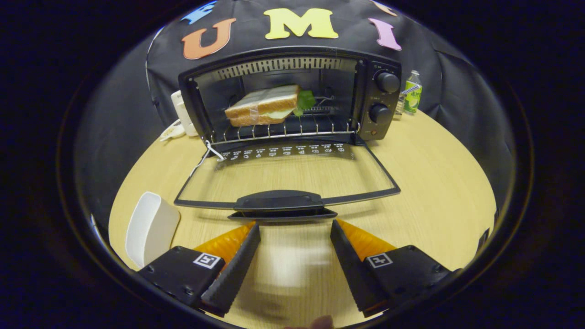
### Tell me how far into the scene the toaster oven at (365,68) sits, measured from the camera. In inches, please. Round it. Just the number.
5

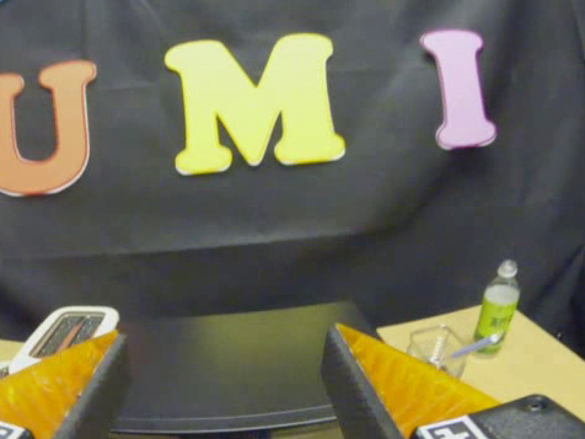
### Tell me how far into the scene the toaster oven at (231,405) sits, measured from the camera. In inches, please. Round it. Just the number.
13

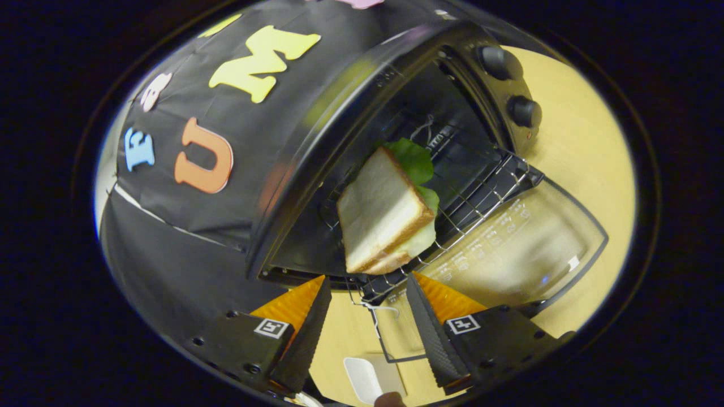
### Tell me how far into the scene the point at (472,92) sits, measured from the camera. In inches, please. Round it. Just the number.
3

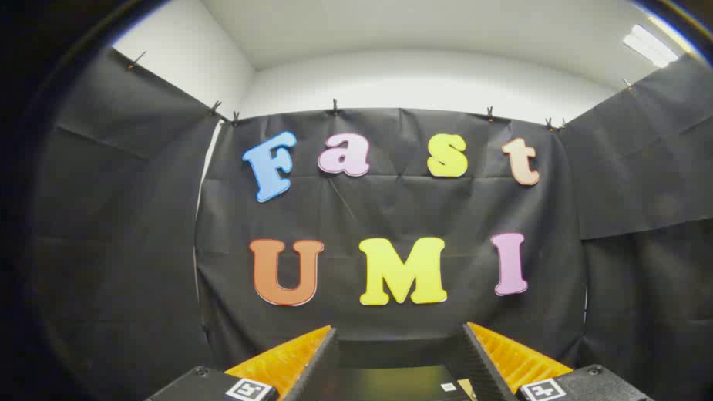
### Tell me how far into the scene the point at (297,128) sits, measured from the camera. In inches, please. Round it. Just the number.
47

